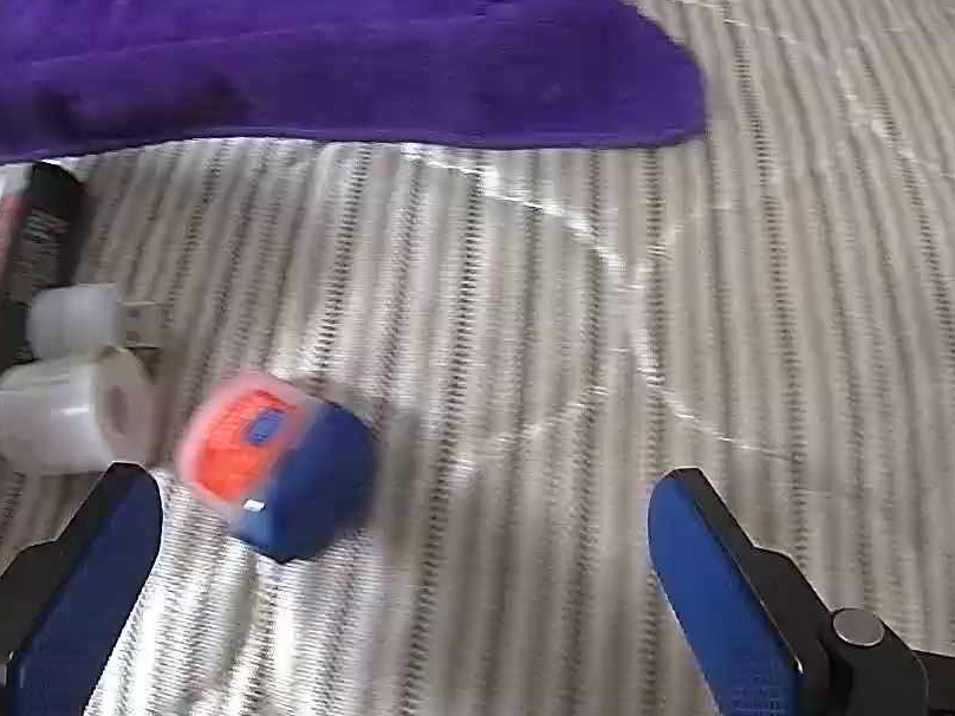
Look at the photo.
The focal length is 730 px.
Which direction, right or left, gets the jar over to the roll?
Left
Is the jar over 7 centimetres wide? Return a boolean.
False
